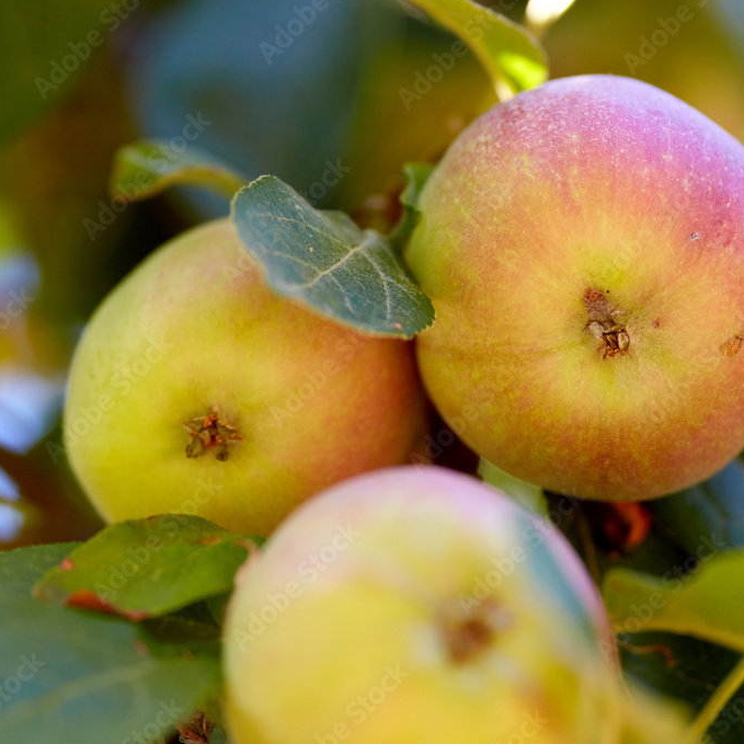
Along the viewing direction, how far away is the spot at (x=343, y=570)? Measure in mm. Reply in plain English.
Approximately 231 millimeters.
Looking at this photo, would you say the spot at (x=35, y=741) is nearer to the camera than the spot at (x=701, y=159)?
Yes.
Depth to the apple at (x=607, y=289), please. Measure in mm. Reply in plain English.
Roughly 299 millimeters from the viewpoint.
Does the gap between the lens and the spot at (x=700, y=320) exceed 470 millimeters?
No.
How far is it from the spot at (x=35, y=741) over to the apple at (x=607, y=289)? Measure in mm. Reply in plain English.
About 121 millimeters, straight-line.
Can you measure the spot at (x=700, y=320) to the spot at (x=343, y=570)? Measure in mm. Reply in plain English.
95 millimeters
